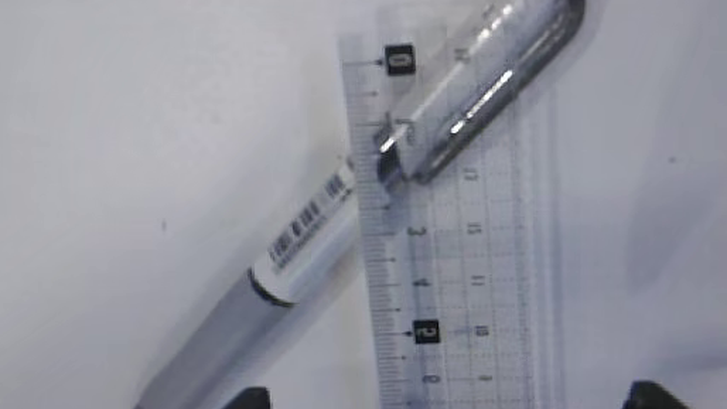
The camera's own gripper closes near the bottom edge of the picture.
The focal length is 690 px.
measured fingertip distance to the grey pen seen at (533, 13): 69mm
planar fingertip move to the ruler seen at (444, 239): 1mm right, 22mm up
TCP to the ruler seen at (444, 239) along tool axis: 22mm
